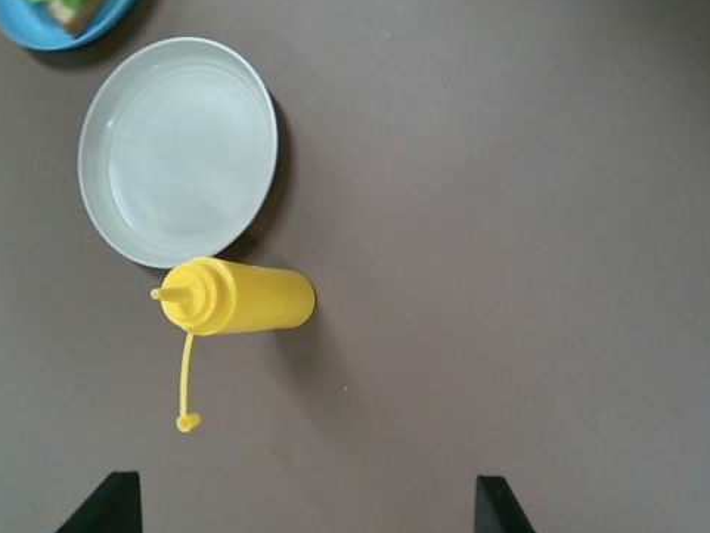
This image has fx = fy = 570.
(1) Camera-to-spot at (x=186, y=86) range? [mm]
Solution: Maybe 505 mm.
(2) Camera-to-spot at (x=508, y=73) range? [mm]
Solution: Maybe 430 mm.
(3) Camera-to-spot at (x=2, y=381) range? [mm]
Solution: Maybe 558 mm.
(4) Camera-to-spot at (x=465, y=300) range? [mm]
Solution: Maybe 428 mm.
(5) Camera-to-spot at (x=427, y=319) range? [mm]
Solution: Maybe 435 mm.
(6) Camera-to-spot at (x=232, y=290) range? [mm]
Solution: Maybe 340 mm.
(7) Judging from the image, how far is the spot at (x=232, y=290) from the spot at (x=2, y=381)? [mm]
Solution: I get 367 mm.
